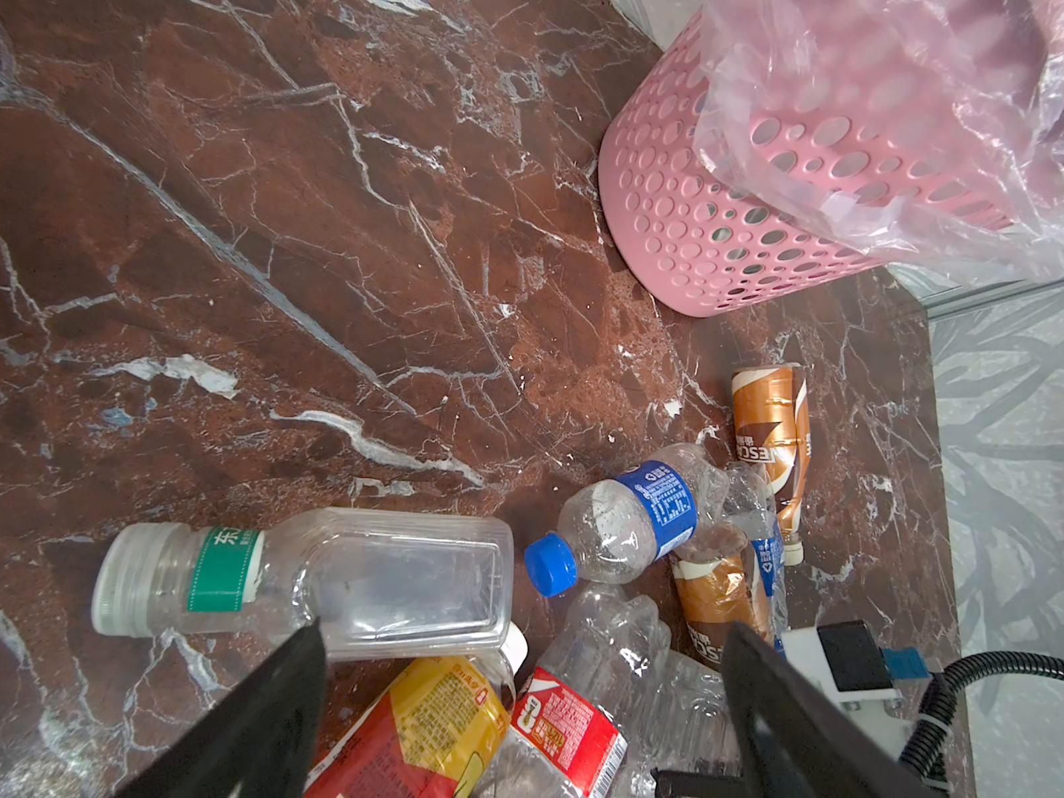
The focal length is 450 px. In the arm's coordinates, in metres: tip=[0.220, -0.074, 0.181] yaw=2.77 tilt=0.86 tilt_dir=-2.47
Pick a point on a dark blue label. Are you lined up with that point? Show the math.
Dark blue label: pixel (656, 483)
Going straight down, the gripper lands at: (381, 588)
Gap right in the image ≈ 0.173 m
Gap up in the image ≈ 0.047 m
Image right, in the arm's axes = (cos(yaw), sin(yaw)) = (cos(2.77), sin(2.77)) = (-0.932, 0.363)
Image up, in the arm's axes = (-sin(yaw), cos(yaw)) = (-0.363, -0.932)
Move = gap right × image right + gap up × image up = 0.173 × (-0.932, 0.363) + 0.047 × (-0.363, -0.932) = (-0.178, 0.019) m
New position = tip + move = (0.220, -0.074) + (-0.178, 0.019) = (0.042, -0.055) m
Distance to move = √((-0.178)² + 0.019²) = 0.179 m
Lined up (within 0.02 m)? 0.179 ≥ 0.02, so no
